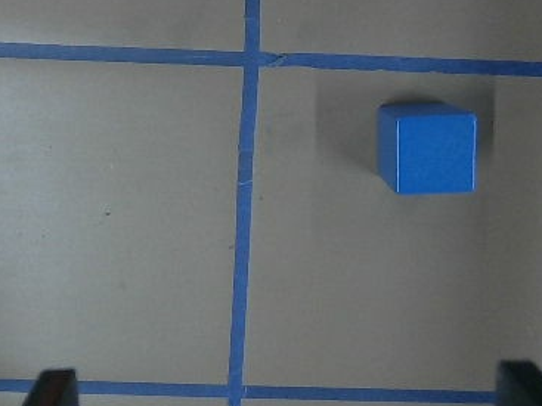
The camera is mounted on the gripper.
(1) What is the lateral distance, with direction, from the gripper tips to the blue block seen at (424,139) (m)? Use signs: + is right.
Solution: +0.103
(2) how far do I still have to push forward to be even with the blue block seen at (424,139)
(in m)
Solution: 0.257
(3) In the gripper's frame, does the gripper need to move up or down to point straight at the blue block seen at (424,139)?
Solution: up
